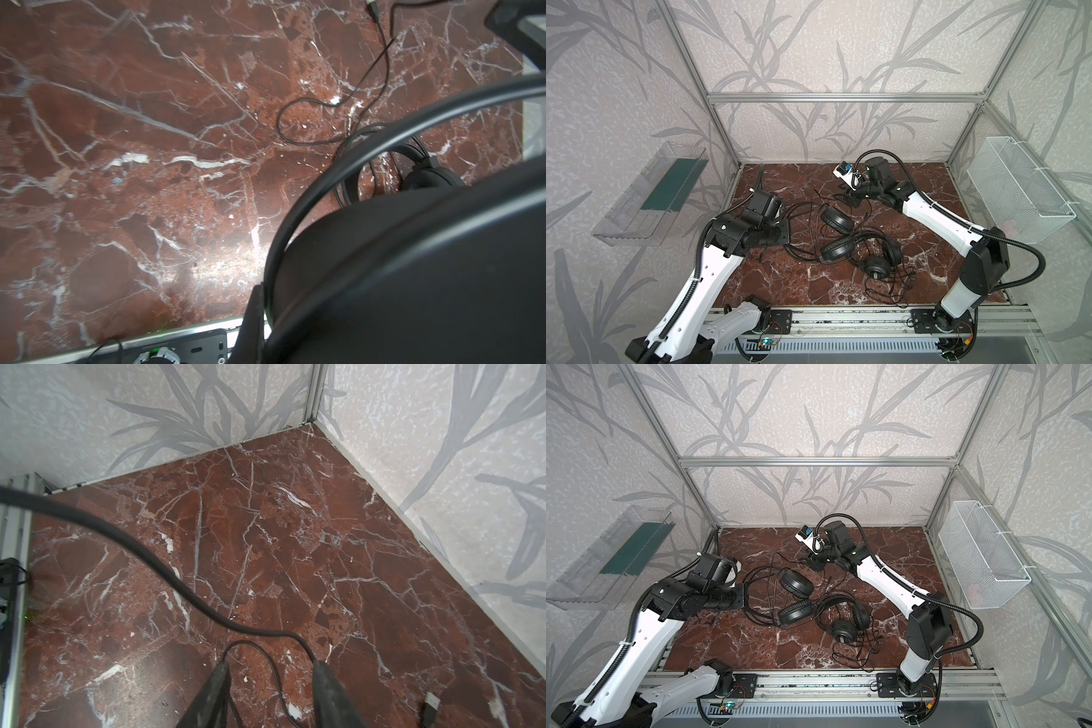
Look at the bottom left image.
alignment offset from the gripper axis to the USB plug @ column 431, row 705: right by 23.5 cm, down by 23.3 cm
remaining gripper advance to the USB plug @ column 431, row 705: 11.2 cm
